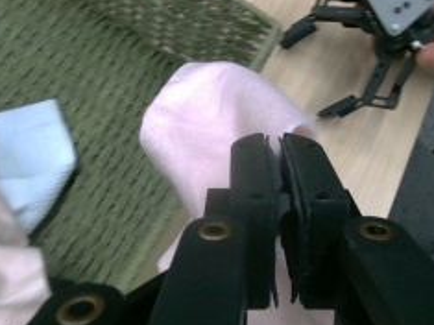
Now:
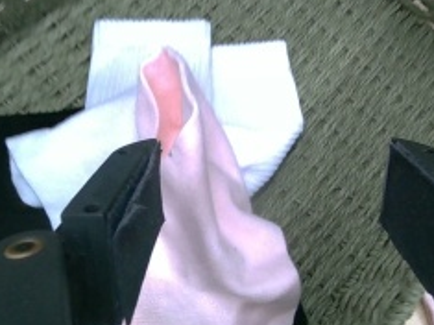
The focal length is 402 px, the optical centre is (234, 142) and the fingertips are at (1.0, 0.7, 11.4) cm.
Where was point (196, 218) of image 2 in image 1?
out of view
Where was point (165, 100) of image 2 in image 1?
out of view
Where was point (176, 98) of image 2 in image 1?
out of view
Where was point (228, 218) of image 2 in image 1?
out of view
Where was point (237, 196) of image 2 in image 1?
[3, 234]
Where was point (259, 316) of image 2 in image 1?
[25, 316]
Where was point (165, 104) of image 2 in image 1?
out of view
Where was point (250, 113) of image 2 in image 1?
[28, 163]
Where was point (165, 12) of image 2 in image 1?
out of view
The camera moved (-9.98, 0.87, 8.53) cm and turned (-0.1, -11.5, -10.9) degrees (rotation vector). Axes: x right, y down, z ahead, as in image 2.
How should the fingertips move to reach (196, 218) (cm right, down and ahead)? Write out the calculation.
Same point in image 1: out of view, so can't triangulate
Depth by eye ~ 15.5 cm
Right of the camera = (x - centre x) * depth / focal length = (196 - 234) * 15.5 / 402 = -1.5 cm
Down from the camera = (y - centre y) * depth / focal length = (218 - 142) * 15.5 / 402 = 2.9 cm
Offset = (right, down, depth) - fingertips = (-1.5, 2.9, 15.5) - (1.0, 0.7, 11.4) = (-2.5, 2.2, 4.1) cm
Between the fingers? no
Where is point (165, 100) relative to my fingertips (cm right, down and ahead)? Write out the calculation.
Same point in image 1: out of view, so can't triangulate
Depth by eye ~ 17.2 cm
Right of the camera = (x - centre x) * depth / focal length = (165 - 234) * 17.2 / 402 = -3.0 cm
Down from the camera = (y - centre y) * depth / focal length = (100 - 142) * 17.2 / 402 = -1.8 cm
Offset = (right, down, depth) - fingertips = (-3.0, -1.8, 17.2) - (1.0, 0.7, 11.4) = (-4.0, -2.5, 5.8) cm
Between the fingers? no
